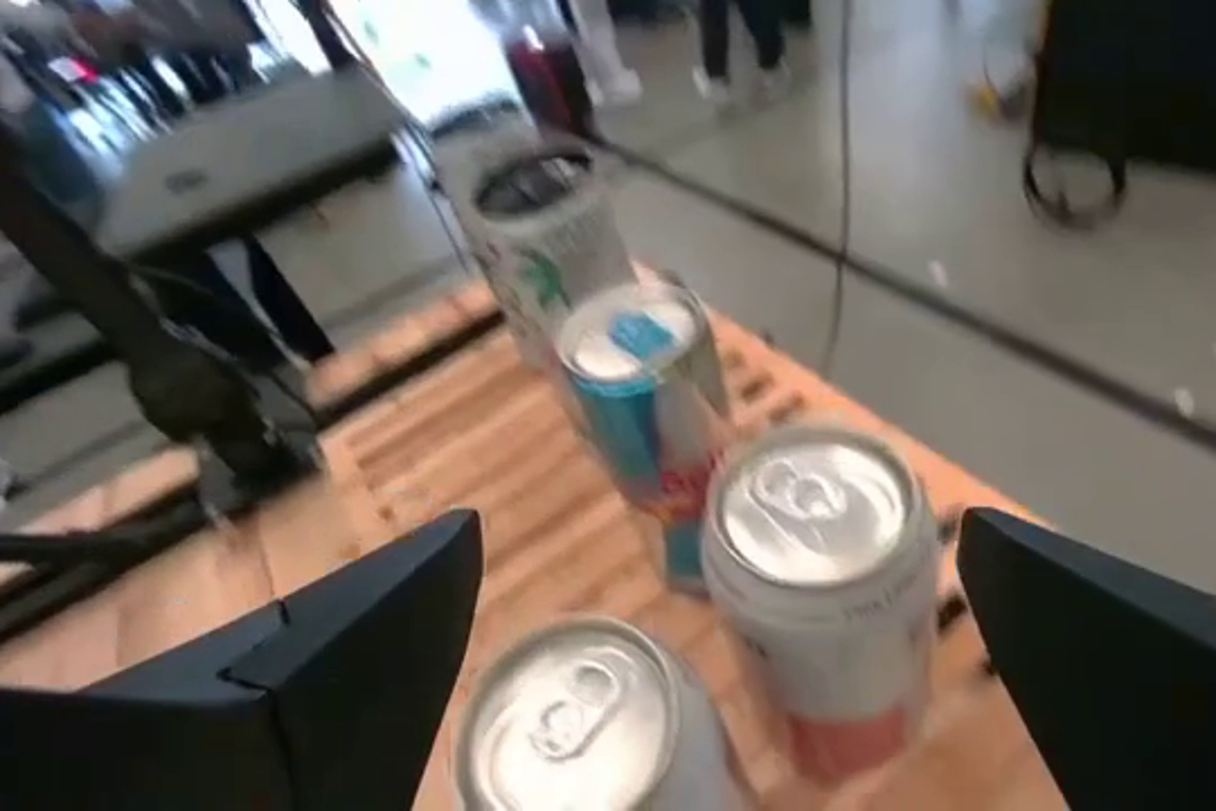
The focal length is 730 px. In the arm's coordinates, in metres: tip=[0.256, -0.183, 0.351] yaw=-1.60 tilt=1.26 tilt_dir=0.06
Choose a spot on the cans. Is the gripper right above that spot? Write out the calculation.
Cans: at (814, 541)
Going straight down, the gripper lands: below the image
Error right in the image ≈ 0.012 m
Error up in the image ≈ 0.052 m
Image right, in the arm's axes = (cos(yaw), sin(yaw)) = (cos(-1.60), sin(-1.60)) = (-0.029, -1.000)
Image up, in the arm's axes = (-sin(yaw), cos(yaw)) = (1.000, -0.029)
Move = error right * image right + error up * image up = 0.012 * (-0.029, -1.000) + 0.052 * (1.000, -0.029) = (0.052, -0.014) m
Goal = tip + move = (0.256, -0.183) + (0.052, -0.014) = (0.308, -0.197) m
Distance to move = sqrt(0.052^2 + (-0.014)^2) = 0.054 m
Lined up (within 0.02 m)? 0.054 >= 0.02, so no
